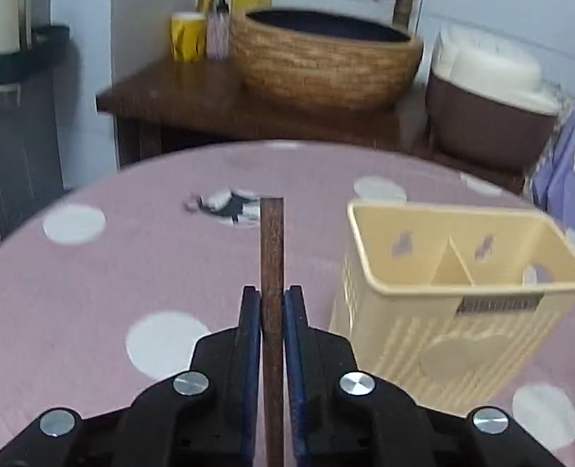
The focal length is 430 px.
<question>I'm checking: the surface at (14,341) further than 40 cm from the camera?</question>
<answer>no</answer>
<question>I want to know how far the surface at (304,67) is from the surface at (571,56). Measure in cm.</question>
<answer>approximately 79 cm</answer>
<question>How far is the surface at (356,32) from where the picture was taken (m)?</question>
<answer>approximately 0.90 m</answer>
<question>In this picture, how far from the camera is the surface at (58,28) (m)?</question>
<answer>approximately 0.67 m</answer>
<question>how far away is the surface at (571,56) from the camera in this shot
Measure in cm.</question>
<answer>approximately 90 cm</answer>
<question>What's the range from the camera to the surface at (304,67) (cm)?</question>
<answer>approximately 66 cm</answer>
